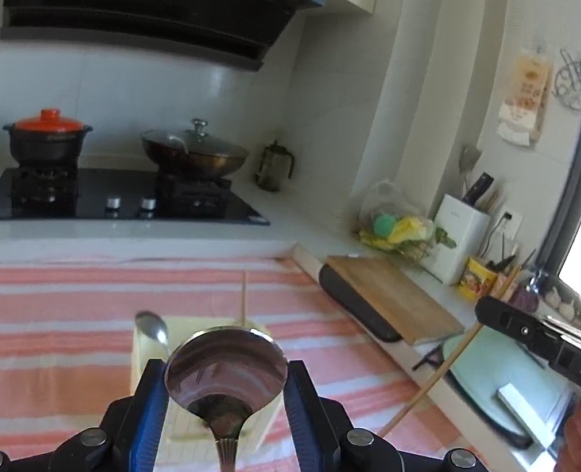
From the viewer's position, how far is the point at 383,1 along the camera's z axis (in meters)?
0.950

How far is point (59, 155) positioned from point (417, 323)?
36.11 inches

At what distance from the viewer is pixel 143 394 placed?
0.285 ft

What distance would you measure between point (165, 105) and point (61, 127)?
48.4 centimetres

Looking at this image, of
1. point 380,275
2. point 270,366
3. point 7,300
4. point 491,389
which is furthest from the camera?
point 380,275

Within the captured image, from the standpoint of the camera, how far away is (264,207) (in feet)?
3.735

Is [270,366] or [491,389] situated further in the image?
[491,389]

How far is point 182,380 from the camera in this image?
10.5cm

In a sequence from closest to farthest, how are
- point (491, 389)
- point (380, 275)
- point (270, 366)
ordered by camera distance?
point (270, 366), point (491, 389), point (380, 275)

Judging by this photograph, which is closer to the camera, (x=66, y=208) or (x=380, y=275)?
(x=66, y=208)

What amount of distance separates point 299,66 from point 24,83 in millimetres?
1004

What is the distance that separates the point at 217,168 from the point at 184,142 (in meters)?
0.116

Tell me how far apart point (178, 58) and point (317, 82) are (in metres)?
0.499

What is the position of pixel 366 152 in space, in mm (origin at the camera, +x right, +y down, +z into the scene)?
(240, -259, 1065)

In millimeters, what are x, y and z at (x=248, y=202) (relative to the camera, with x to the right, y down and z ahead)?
(-135, -110, 1146)

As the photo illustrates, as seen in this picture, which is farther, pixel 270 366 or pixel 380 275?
pixel 380 275

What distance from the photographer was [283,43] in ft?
4.178

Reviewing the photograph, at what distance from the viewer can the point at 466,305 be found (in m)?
0.941

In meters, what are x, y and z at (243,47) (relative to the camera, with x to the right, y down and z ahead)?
(-0.133, -0.661, 1.108)

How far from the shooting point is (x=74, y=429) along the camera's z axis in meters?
0.312

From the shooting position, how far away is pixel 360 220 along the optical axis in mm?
1111

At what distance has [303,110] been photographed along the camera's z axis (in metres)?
1.287

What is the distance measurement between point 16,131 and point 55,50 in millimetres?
401
